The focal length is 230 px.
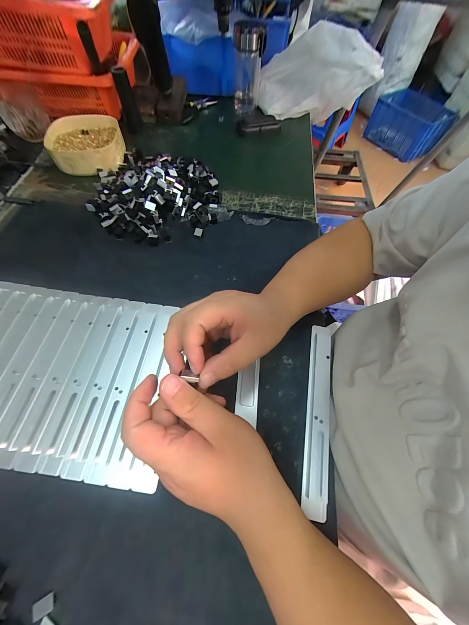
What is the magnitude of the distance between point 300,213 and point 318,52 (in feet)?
1.449

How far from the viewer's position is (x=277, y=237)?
42.0cm

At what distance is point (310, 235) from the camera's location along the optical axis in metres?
0.418

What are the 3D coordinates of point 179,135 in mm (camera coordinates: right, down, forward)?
(-141, -453, 602)

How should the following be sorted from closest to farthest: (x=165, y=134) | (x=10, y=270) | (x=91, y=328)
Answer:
1. (x=91, y=328)
2. (x=10, y=270)
3. (x=165, y=134)

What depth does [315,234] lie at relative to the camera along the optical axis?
424 millimetres

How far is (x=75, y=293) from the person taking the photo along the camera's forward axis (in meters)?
0.355

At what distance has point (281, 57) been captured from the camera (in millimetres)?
612

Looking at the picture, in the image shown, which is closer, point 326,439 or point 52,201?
point 326,439

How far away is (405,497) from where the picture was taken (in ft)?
0.679

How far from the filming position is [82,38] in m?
0.432

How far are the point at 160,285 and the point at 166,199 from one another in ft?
0.539

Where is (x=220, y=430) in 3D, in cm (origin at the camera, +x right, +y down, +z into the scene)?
(-1.1, 8.9, 17.8)

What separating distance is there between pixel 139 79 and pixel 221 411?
0.905 m

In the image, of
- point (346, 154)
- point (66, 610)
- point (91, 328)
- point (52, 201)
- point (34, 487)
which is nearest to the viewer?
point (66, 610)

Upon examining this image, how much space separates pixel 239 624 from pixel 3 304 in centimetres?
45.0

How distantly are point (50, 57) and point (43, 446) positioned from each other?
2.369ft

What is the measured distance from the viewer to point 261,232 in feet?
1.413

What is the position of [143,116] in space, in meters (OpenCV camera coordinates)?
(-0.229, -0.494, 0.591)

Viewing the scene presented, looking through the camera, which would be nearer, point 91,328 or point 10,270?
point 91,328

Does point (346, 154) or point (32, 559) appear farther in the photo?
point (346, 154)

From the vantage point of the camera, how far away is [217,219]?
0.439 meters

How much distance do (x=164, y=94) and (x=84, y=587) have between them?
84.0 cm
